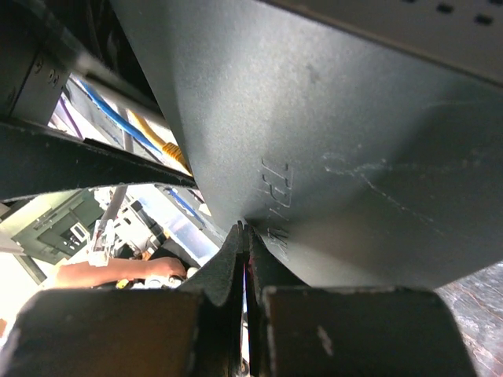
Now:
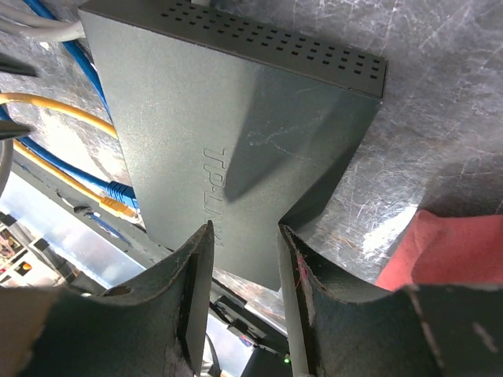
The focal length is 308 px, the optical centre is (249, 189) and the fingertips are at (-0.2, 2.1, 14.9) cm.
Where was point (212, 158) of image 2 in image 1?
[272, 170]
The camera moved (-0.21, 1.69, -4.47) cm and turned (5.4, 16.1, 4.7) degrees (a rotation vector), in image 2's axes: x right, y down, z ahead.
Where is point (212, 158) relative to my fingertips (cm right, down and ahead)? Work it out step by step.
Same point in image 1: (272, 170)
Lens distortion: small
Corrected for the turn = (272, 170) rotated by (-5.4, -16.1, -4.7) degrees = (184, 201)
Shift in y = 201 - 158 = 43 px
Pixels from centre = 201 - 189 = 12 px
Depth = (focal length * move down - pixels from centre * move ahead) / shift = (308 * 1.69 - 12 * (-4.47)) / 43 = (520.52 - (-53.64)) / 43 = 574.16 / 43 = 13.4 cm
Right of the camera = (x - centre x) * depth / focal length = (212 - 249) * 13.4 / 308 = -1.6 cm
Down from the camera = (y - centre y) * depth / focal length = (158 - 189) * 13.4 / 308 = -1.3 cm
Offset = (right, down, depth) - fingertips = (-1.6, -1.3, 13.4) - (-0.2, 2.1, 14.9) = (-1.4, -3.4, -1.5) cm
Is that point where the fingertips would close? no
